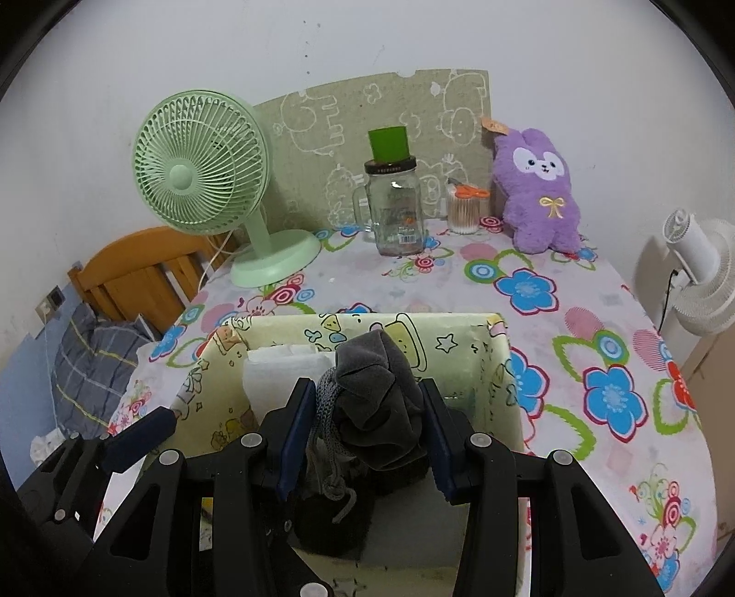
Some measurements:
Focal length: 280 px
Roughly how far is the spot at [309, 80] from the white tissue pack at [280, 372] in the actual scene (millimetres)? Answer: 478 millimetres.
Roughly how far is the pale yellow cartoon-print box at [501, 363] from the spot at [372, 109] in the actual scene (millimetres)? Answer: 456 millimetres.
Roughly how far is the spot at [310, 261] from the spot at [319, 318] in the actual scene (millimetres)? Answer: 295 millimetres.
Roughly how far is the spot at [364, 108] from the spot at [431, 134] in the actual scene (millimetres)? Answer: 123 millimetres.
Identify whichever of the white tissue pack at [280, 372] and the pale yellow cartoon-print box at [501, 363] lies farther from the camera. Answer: The white tissue pack.
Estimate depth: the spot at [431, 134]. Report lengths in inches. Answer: 16 inches.
